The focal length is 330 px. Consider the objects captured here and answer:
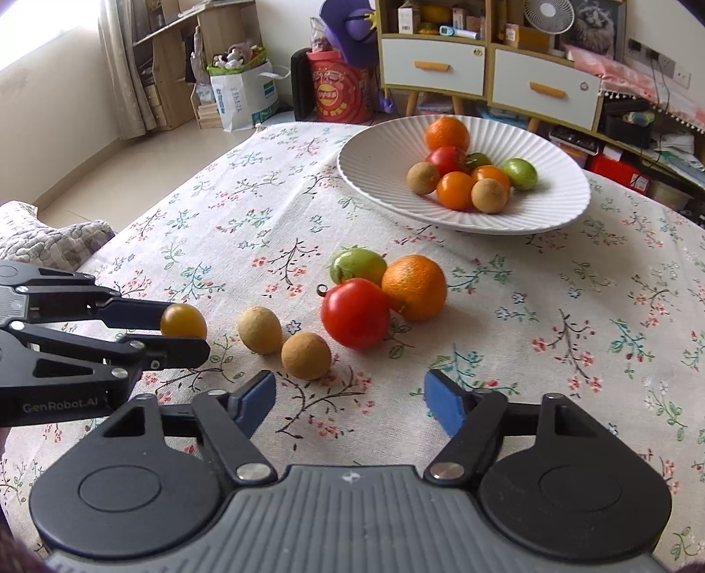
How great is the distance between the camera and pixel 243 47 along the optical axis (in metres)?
1.12

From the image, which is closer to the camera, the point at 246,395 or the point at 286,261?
the point at 246,395

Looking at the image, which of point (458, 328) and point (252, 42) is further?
point (252, 42)

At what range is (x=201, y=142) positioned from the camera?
137.0cm

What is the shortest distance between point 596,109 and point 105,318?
120.2 centimetres

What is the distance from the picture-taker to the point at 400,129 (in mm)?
291

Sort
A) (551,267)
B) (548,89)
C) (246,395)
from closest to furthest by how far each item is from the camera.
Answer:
1. (246,395)
2. (551,267)
3. (548,89)

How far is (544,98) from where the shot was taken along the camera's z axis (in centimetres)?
74.7

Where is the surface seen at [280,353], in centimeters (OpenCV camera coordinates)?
(-3.9, 3.0, 18.0)

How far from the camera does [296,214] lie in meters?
0.27

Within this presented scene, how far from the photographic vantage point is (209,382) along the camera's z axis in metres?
0.17

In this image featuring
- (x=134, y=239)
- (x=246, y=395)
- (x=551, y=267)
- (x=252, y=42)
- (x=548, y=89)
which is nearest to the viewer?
(x=246, y=395)

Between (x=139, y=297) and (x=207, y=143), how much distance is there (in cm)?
145.2

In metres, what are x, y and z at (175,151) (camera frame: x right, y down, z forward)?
(-0.883, -0.746, 1.368)

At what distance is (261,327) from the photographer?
0.17m

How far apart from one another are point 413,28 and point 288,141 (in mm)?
858

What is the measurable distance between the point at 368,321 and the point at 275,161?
10.59 inches

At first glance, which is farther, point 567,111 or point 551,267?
point 567,111

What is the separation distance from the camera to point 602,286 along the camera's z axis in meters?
0.18

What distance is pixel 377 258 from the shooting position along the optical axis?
193mm

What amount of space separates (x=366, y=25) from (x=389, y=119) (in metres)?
0.42

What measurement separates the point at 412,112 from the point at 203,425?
125.2 centimetres

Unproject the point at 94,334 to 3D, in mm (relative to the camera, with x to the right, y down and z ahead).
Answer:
(-205, 28, 203)
